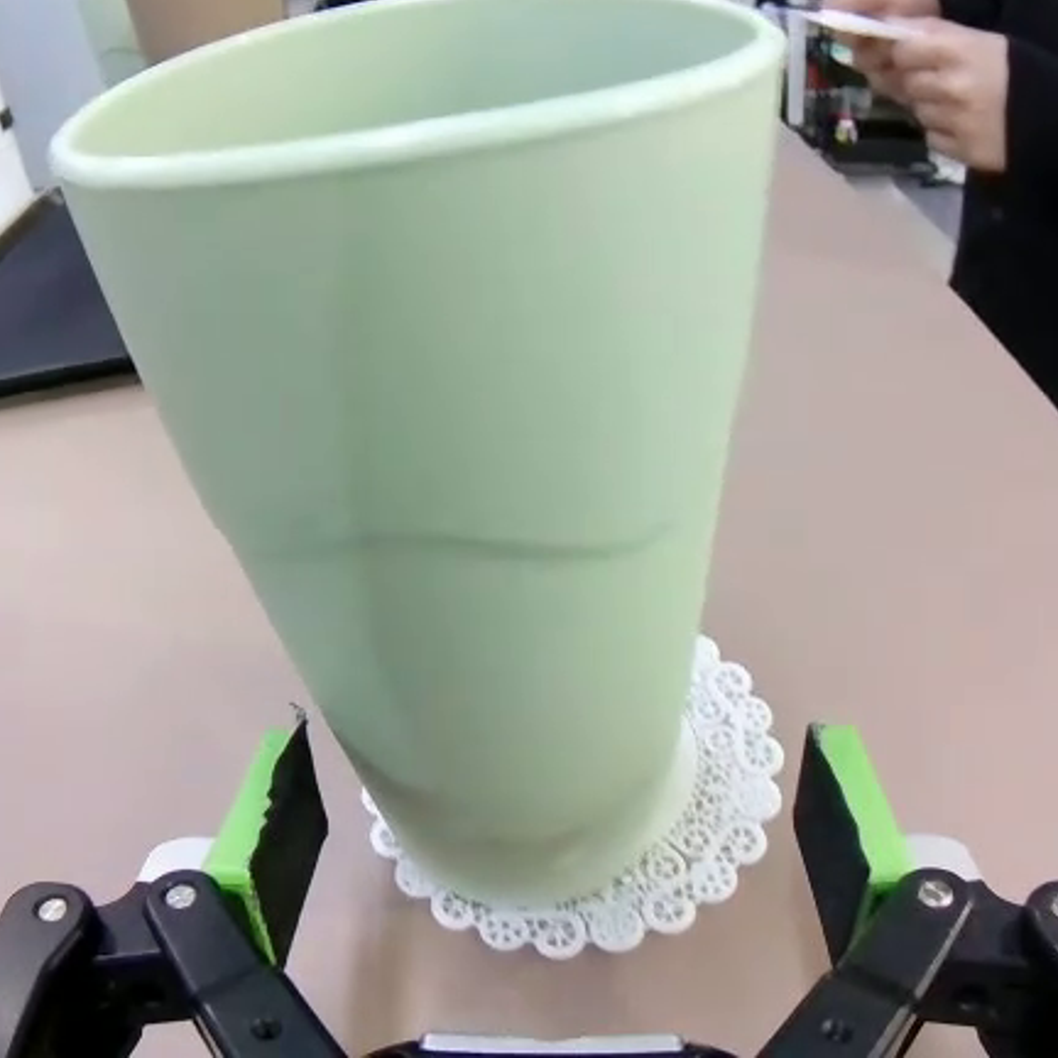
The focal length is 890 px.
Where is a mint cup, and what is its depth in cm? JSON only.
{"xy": [427, 248], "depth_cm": 6.8}
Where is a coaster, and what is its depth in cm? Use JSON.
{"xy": [689, 873], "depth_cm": 17.6}
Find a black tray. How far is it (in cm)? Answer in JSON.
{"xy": [20, 324], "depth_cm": 42.5}
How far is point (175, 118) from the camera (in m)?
0.110
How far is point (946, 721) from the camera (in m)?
0.198
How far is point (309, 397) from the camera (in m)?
0.078
